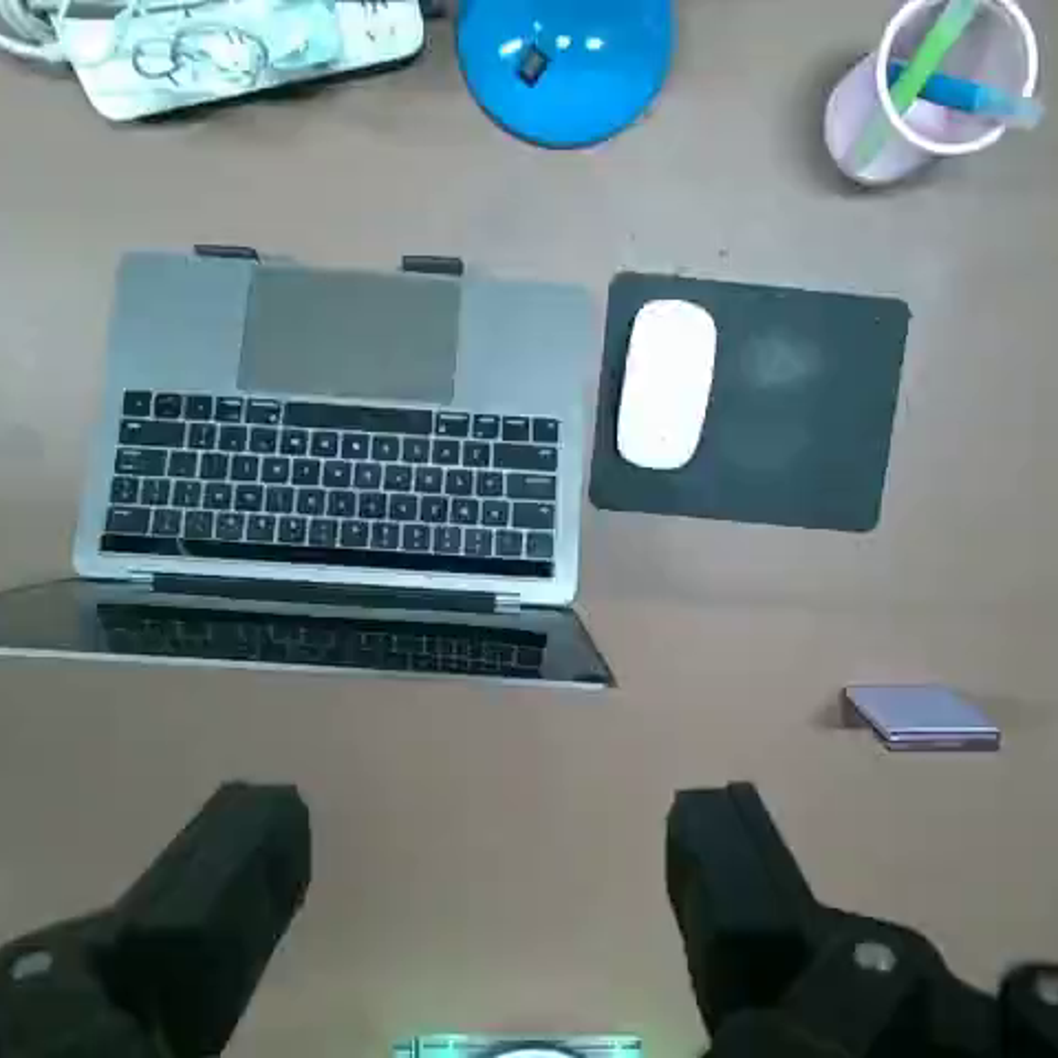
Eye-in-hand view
Which side, left or right, should the arm veer to avoid clipping the silver laptop?
=> Right.
In this frame rotated by 180 degrees, is the blue desk lamp to the right or left of the silver laptop?
=> Left.
Rotating the picture 90 degrees counterclockwise, which would sit farther right, the silver laptop or the blue desk lamp?
=> The silver laptop.
